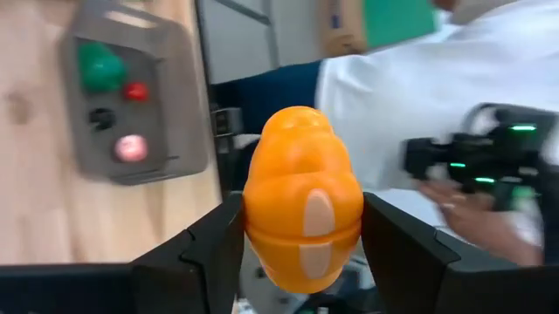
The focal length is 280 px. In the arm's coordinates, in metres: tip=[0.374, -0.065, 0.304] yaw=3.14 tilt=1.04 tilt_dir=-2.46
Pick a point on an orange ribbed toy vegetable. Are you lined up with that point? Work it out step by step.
Orange ribbed toy vegetable: pixel (303, 194)
Where the gripper would land if lowered straight down: (49, 219)
Offset right in the picture ≈ -0.021 m (measured parallel to the ground, though from here the point appears right of the landing spot)
Offset up in the picture ≈ 0.003 m
Picture right, in the arm's axes = (cos(yaw), sin(yaw)) = (cos(3.14), sin(3.14)) = (-1.000, 0.002)
Picture up, in the arm's axes = (-sin(yaw), cos(yaw)) = (-0.002, -1.000)
Move = offset right × picture right + offset up × picture up = -0.021 × (-1.000, 0.002) + 0.003 × (-0.002, -1.000) = (0.021, -0.003) m
Target = tip + move = (0.374, -0.065) + (0.021, -0.003) = (0.395, -0.068) m
Length of the move = √(0.021² + (-0.003)²) = 0.021 m
Lined up (within 0.02 m)? 0.021 ≥ 0.02, so no
